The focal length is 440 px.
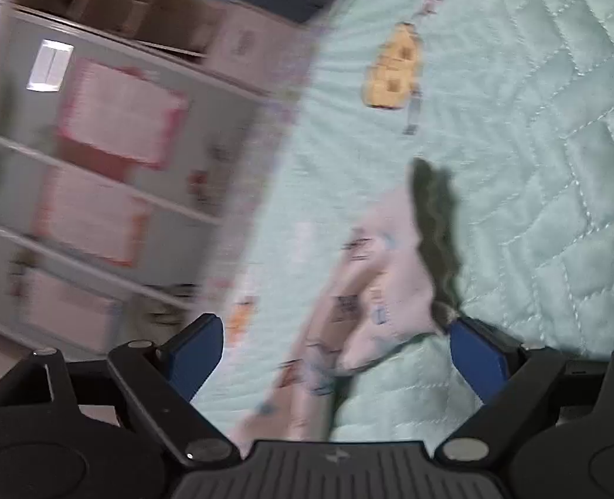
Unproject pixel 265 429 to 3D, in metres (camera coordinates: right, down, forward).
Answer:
(-0.026, 0.109, 0.248)

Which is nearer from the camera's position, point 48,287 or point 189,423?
point 189,423

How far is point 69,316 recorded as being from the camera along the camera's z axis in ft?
7.94

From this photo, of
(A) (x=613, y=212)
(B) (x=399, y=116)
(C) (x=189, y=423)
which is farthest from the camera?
(B) (x=399, y=116)

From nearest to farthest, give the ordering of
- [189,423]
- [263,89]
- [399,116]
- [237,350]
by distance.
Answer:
[189,423], [399,116], [237,350], [263,89]

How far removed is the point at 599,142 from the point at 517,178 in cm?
3.6

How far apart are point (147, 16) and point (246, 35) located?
731 millimetres

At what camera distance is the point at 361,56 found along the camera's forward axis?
1.235ft

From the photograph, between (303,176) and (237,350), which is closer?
(303,176)

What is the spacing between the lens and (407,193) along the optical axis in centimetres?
18.9

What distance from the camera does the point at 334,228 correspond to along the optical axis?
12.23 inches

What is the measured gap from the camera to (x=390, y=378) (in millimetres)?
178

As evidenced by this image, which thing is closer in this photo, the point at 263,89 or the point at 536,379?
the point at 536,379

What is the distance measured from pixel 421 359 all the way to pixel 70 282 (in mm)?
2643

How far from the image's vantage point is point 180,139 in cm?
218.3

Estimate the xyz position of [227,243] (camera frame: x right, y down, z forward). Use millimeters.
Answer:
(-197, -15, 1073)

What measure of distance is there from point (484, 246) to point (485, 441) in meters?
0.10

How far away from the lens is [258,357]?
0.42 meters

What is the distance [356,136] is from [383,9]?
0.14 metres

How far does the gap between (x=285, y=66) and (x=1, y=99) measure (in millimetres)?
1861

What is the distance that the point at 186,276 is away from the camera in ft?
8.06

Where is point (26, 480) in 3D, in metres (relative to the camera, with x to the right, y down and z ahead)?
(-0.039, 0.032, 0.044)

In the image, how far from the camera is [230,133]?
2.21 metres
